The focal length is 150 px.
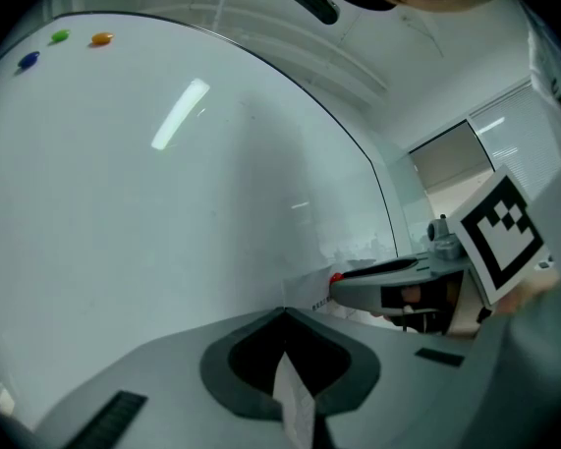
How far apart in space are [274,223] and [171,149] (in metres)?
0.107

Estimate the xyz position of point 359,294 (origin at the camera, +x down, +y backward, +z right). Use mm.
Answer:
(65, -122, 75)

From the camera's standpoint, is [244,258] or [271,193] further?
[271,193]

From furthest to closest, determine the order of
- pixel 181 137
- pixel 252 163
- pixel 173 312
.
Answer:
1. pixel 252 163
2. pixel 181 137
3. pixel 173 312

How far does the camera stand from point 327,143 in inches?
11.47

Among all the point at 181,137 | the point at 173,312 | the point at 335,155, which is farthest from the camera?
the point at 335,155

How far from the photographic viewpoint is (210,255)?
3.80 inches

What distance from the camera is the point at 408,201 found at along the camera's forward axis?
42.71 inches

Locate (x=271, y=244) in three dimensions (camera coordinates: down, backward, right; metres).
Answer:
(0.018, -0.134, -0.008)

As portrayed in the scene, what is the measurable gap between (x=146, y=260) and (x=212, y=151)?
0.319ft

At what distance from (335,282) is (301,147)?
19.4 cm

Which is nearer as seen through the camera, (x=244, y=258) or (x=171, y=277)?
(x=171, y=277)

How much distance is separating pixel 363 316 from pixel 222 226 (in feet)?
0.899

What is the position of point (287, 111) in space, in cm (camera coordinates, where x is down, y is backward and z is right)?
(-19.0, -21.7, 1.1)

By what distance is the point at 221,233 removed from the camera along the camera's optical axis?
10.6cm

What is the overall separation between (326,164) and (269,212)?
0.590 ft

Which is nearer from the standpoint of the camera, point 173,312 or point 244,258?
point 173,312

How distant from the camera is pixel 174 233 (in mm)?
84

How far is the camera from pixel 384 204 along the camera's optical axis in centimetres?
56.1

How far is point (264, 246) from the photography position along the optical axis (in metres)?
0.129

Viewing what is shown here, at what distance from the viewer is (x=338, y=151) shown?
0.325 m

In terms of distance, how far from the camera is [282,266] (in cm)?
13.7

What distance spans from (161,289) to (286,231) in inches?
4.58
